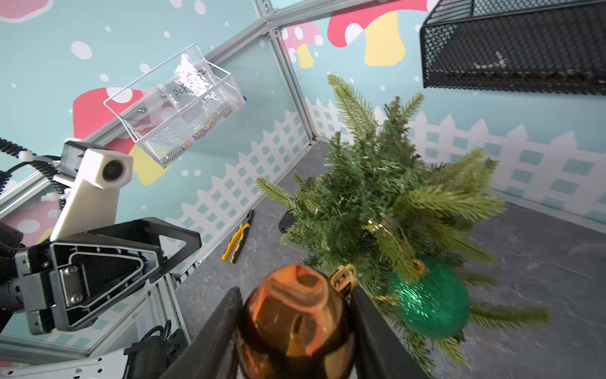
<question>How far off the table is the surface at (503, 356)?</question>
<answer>roughly 0.0 cm</answer>
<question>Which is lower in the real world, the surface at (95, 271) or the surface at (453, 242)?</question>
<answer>the surface at (453, 242)</answer>
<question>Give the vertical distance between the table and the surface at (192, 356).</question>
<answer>roughly 45.4 cm</answer>
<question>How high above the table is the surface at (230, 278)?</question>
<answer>roughly 0.0 cm</answer>
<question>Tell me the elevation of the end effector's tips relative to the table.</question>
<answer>roughly 41.0 cm</answer>
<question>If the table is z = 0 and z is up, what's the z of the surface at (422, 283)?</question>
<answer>roughly 31.9 cm</answer>
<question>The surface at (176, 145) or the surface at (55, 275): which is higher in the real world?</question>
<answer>the surface at (55, 275)</answer>
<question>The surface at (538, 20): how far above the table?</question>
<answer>roughly 39.1 cm</answer>
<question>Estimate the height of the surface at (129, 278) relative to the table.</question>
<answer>roughly 39.2 cm</answer>
